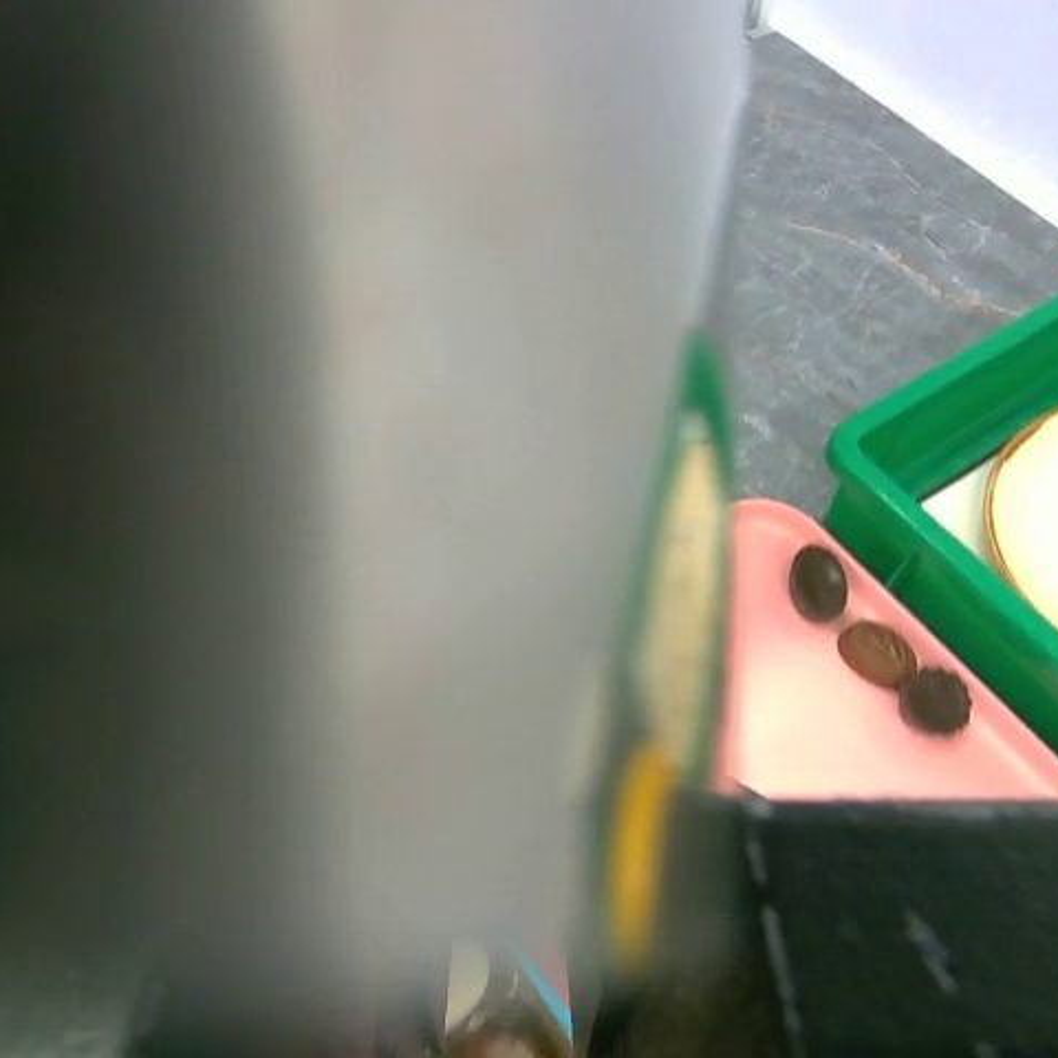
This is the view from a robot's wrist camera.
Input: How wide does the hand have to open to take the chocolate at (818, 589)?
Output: Approximately 2.5 centimetres.
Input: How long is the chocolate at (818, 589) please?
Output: Approximately 3.5 centimetres.
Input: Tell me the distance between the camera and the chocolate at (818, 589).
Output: Approximately 38.5 centimetres.
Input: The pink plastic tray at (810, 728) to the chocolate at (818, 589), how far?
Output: Approximately 6.2 centimetres.
